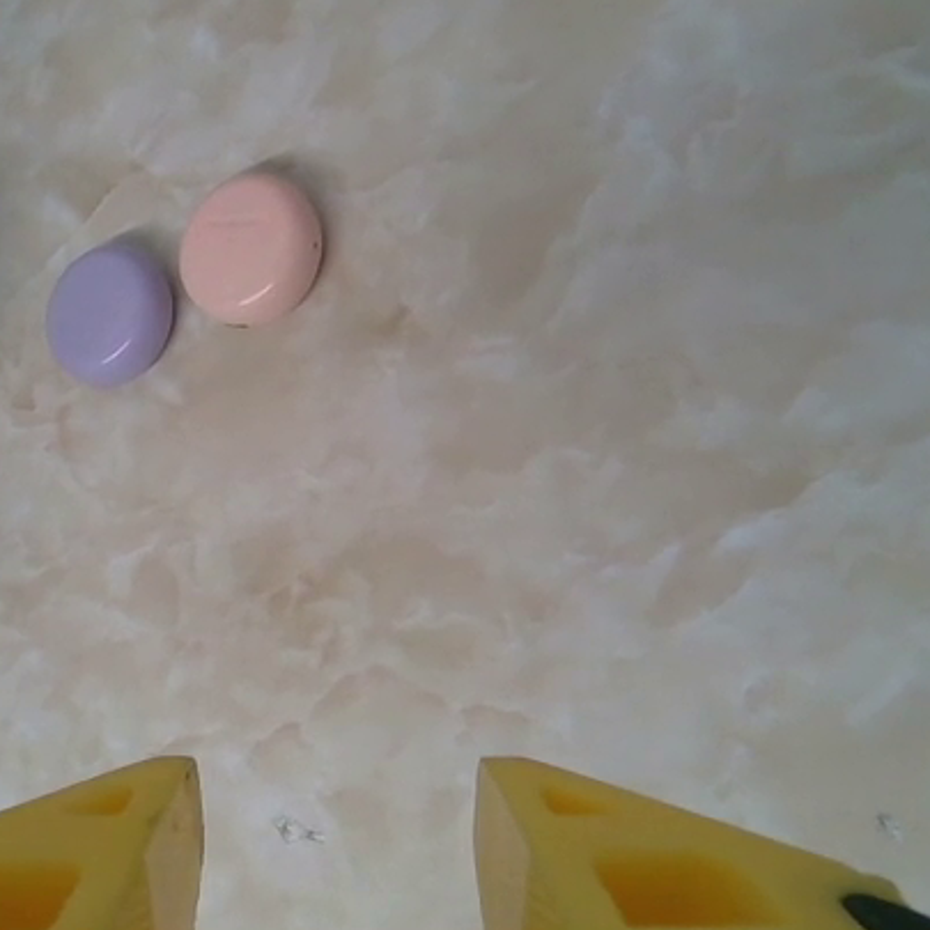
<question>In which direction, right or left, would the lilac round case seen at (111, 306) travel across the frame if it were brought toward the middle?</question>
<answer>Right</answer>
<question>Which half, top or bottom, does the pale pink round case seen at (253, 237) occupy after the frame is given a three-quarter turn clockwise?</question>
<answer>Bottom</answer>
<question>Does the right half of the photo contain less or more of the pale pink round case seen at (253, 237) than the left half?</question>
<answer>Less</answer>
<question>If the camera had to face the lilac round case seen at (111, 306) squarely, which way would it rotate, left or right?</question>
<answer>Left</answer>
